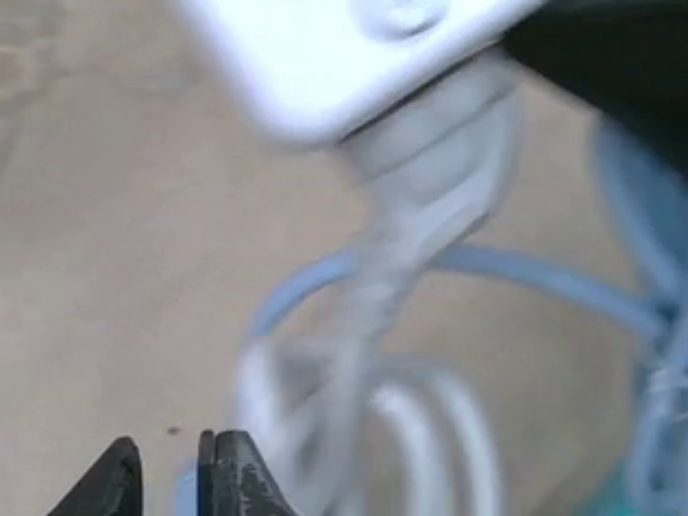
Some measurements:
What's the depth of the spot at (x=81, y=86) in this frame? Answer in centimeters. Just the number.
36.3
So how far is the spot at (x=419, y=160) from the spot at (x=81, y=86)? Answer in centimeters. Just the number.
23.4
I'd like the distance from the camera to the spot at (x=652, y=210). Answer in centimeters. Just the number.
21.7
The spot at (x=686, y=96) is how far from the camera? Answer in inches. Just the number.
6.9
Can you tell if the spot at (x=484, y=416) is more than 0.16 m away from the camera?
Yes
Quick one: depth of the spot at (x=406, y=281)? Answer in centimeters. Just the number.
17.8
